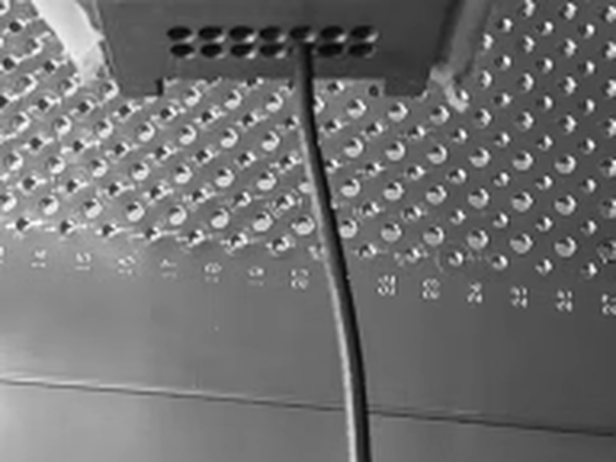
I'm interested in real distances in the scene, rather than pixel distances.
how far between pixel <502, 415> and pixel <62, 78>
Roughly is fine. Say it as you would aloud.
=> twenty-six centimetres
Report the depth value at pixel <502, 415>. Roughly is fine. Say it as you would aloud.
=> forty-three centimetres
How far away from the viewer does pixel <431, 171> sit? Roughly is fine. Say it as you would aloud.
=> forty-five centimetres
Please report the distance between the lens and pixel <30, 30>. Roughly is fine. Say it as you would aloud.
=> forty-seven centimetres
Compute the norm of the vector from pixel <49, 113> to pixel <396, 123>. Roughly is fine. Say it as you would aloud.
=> seventeen centimetres
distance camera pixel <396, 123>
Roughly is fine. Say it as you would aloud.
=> forty-six centimetres
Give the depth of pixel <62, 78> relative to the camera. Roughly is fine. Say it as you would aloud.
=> forty-six centimetres
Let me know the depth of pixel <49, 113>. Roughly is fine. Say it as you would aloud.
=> forty-six centimetres
